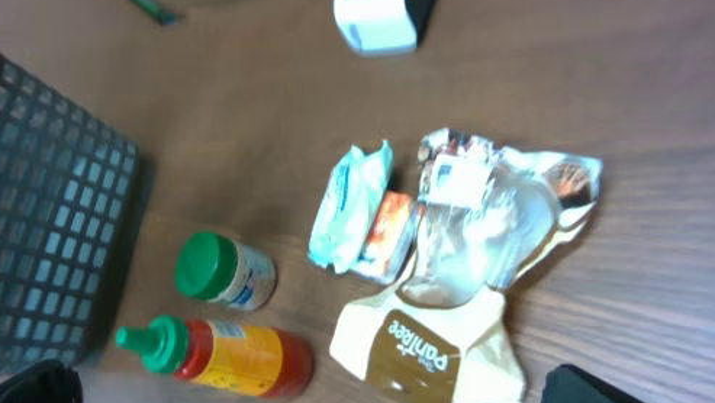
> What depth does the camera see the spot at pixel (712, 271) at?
11.8 inches.
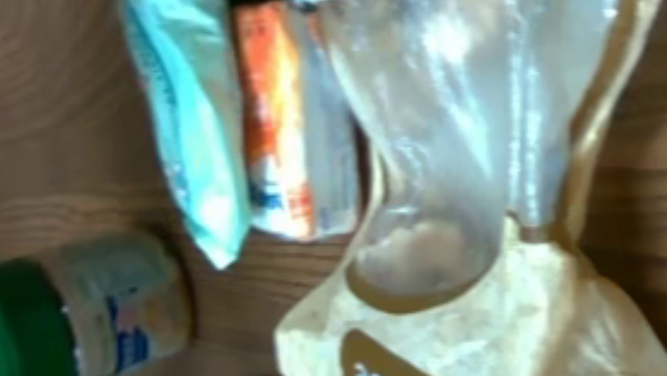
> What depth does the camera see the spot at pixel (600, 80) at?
6.2 inches.
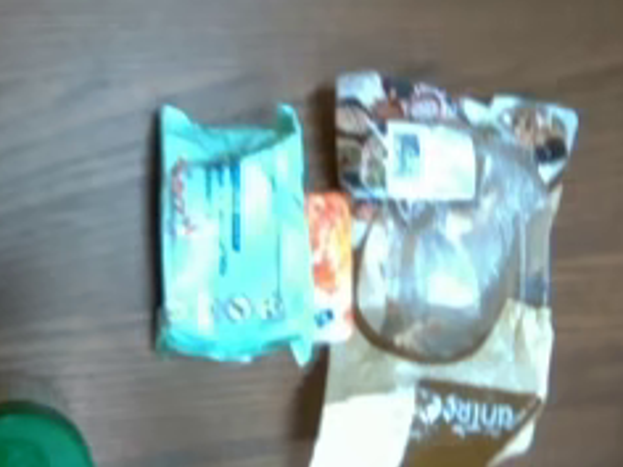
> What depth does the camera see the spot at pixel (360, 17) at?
18.9 inches.
